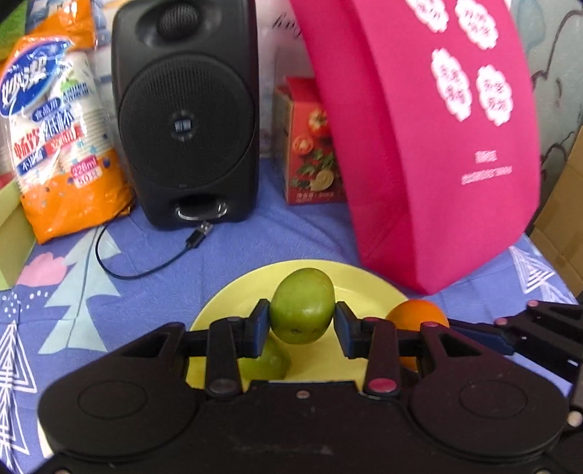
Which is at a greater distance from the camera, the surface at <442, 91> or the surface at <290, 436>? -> surface at <442, 91>
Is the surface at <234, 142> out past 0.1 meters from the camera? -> yes
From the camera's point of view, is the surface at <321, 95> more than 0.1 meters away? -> yes
